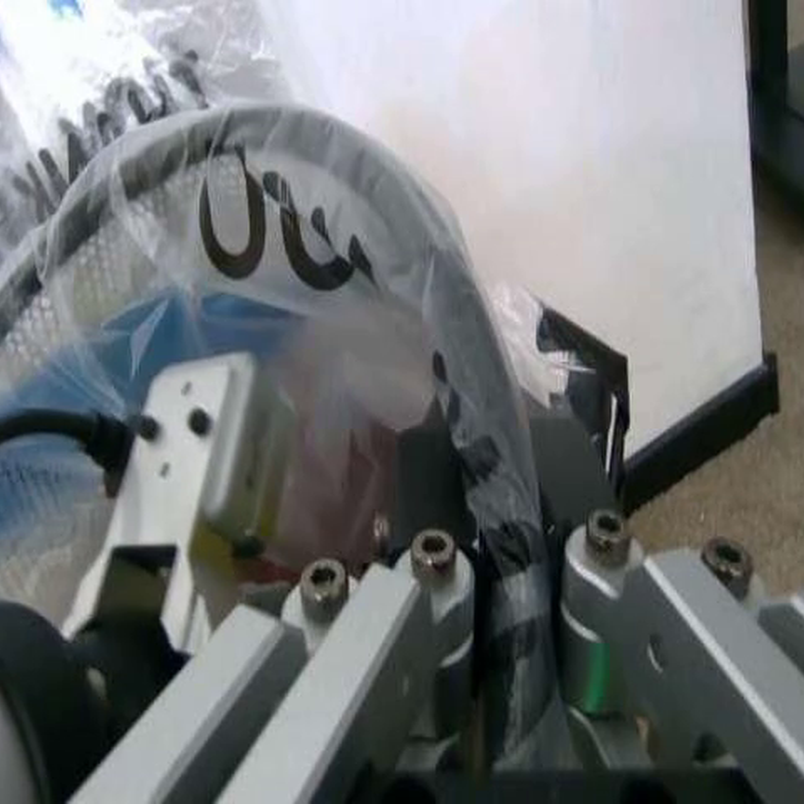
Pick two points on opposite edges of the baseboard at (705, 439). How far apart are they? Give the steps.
Real size ≈ 4.9 cm
Opposite edges: (688, 417), (716, 454)
Size in pixels = √((716 - 688)² + (454 - 417)²) = 46 px
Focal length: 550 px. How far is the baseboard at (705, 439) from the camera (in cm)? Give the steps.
Depth = focal length · real size / size in pixels = 550 · 4.9 / 46 = 58.6 cm
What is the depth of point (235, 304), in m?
0.160
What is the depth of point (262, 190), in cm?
13.8
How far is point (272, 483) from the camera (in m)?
0.168
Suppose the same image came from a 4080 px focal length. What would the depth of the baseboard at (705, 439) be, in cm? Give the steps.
Depth = focal length · real size / size in pixels = 4080 · 4.9 / 46 = 434.6 cm
